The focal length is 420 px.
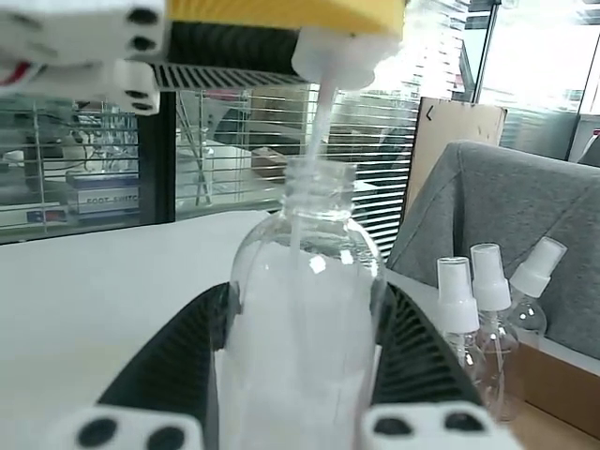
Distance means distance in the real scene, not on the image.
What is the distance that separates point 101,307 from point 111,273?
0.084m

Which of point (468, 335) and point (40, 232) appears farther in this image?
point (40, 232)

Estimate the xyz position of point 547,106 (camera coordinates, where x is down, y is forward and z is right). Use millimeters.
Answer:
(-691, 2560, 1511)

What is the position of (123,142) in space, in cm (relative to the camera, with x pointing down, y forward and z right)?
(-14.3, 77.4, -31.1)

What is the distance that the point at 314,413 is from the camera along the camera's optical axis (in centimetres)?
11.5

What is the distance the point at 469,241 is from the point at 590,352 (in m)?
0.159

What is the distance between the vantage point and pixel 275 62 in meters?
0.131

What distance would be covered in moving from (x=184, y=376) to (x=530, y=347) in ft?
1.065

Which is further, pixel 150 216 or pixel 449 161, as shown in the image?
pixel 150 216

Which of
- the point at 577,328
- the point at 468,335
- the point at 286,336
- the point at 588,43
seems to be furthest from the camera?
the point at 588,43

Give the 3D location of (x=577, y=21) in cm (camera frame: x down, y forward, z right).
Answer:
(-117.2, 247.4, 164.9)

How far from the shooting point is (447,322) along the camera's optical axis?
0.259 metres

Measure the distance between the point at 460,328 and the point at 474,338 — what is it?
0.021m

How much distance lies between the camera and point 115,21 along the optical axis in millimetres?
88

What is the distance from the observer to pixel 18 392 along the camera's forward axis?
12.73 inches

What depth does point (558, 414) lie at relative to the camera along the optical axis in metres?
0.325

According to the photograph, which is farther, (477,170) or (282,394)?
(477,170)

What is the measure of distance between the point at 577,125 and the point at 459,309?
3.111m

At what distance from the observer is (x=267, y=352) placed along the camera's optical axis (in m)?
0.113

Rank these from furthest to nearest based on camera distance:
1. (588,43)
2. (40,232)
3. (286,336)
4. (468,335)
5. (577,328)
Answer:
(588,43) > (40,232) > (577,328) > (468,335) > (286,336)

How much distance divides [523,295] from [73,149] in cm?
72.9

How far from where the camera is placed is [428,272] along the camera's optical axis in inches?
21.34

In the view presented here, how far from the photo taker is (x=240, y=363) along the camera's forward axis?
116mm
